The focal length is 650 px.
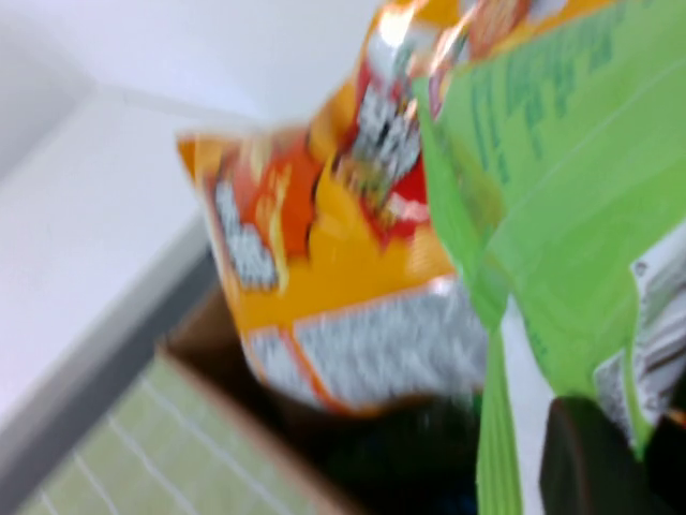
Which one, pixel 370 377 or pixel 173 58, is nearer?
pixel 370 377

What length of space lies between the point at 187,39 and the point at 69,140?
17.52 inches

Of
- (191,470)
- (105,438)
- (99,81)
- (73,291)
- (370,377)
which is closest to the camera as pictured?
(370,377)

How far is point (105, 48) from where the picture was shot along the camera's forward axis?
832 millimetres

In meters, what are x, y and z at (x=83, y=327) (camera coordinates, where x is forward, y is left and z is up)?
(0.645, 0.255, -0.054)

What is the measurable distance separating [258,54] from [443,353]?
1.475 ft

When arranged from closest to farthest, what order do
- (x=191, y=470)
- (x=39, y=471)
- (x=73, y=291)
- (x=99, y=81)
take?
(x=191, y=470) < (x=39, y=471) < (x=73, y=291) < (x=99, y=81)

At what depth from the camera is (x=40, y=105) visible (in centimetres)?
102.9

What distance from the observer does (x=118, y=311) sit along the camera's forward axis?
648 millimetres

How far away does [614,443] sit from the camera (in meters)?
0.097

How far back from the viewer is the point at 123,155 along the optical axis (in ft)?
2.810

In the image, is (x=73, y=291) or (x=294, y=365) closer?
(x=294, y=365)

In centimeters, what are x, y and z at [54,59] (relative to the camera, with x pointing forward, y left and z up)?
(99.3, 43.6, 32.3)

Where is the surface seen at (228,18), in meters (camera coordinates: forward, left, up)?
(0.559, 0.097, 0.217)

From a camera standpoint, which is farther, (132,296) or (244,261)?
(132,296)

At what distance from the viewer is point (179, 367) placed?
0.282m

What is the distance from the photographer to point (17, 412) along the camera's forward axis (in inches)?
24.25

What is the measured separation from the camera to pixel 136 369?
2.053 ft

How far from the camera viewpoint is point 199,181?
0.822 ft

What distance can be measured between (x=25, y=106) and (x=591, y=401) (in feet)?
3.578

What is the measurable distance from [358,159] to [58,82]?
975 mm

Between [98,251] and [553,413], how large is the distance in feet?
2.280

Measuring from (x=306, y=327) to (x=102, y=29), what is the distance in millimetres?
690
